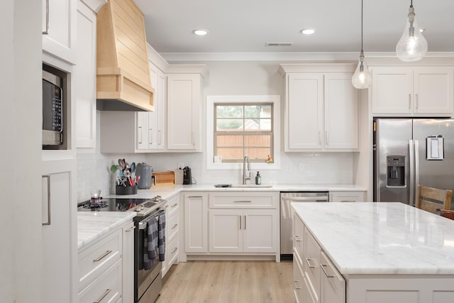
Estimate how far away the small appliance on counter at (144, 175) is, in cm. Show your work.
Endpoints: (143, 162), (143, 189)
True size ≈ 31.4 cm
Size in the image = 189 - 162 = 27 px
Focal length ≈ 350 px
Distance from the camera = focal length * true size / size in the image = 350 * 31.4 / 27 = 407.0 cm
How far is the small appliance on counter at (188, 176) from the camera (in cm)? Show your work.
Endpoints: (187, 165), (187, 184)
True size ≈ 25.4 cm
Size in the image = 184 - 165 = 19 px
Distance from the camera = focal length * true size / size in the image = 350 * 25.4 / 19 = 467.9 cm
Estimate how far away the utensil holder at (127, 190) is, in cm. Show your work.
Endpoints: (115, 190), (137, 190)
True size ≈ 21.8 cm
Size in the image = 137 - 115 = 22 px
Distance from the camera = focal length * true size / size in the image = 350 * 21.8 / 22 = 346.8 cm
